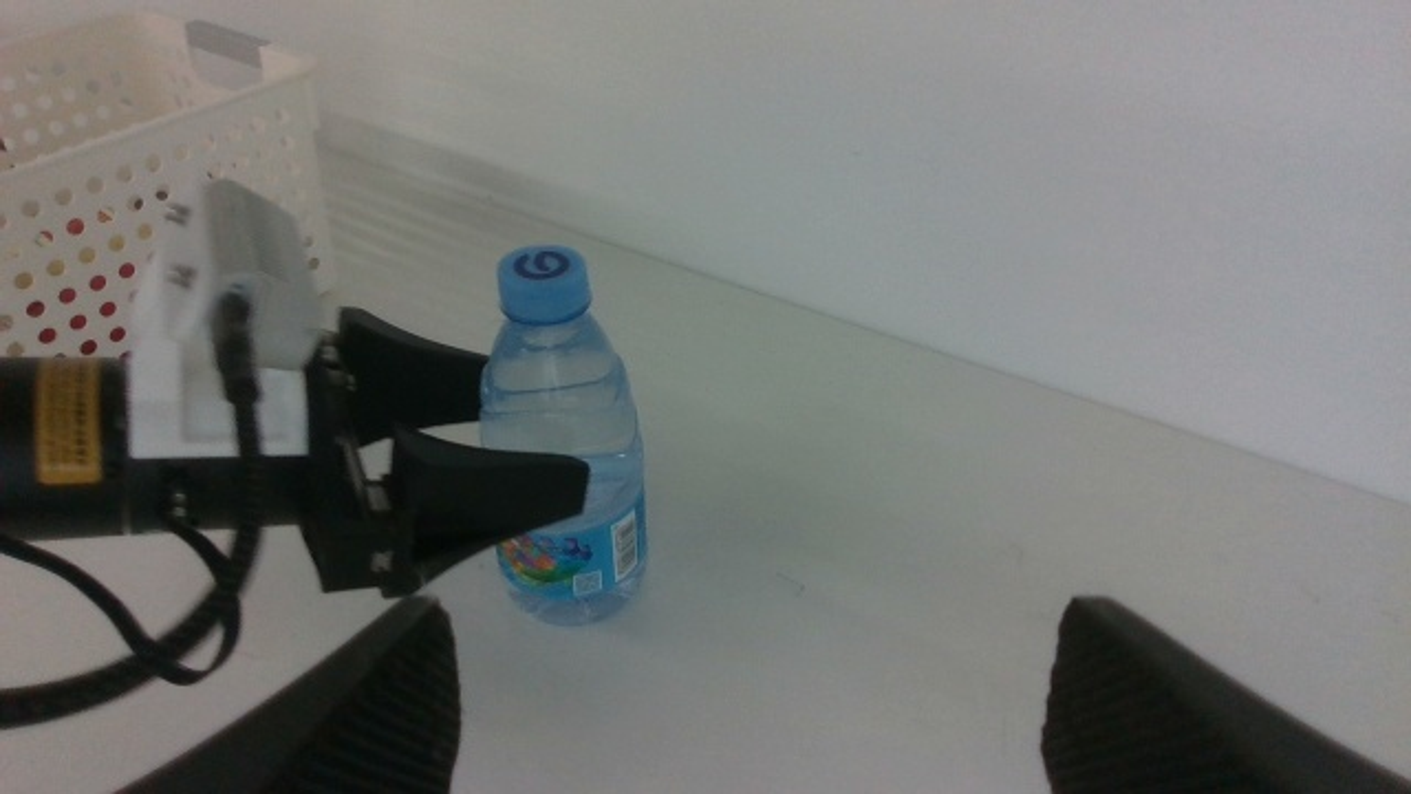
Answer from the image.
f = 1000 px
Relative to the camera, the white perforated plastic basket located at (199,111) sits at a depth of fifty-two centimetres.
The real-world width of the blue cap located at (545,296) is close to three centimetres.
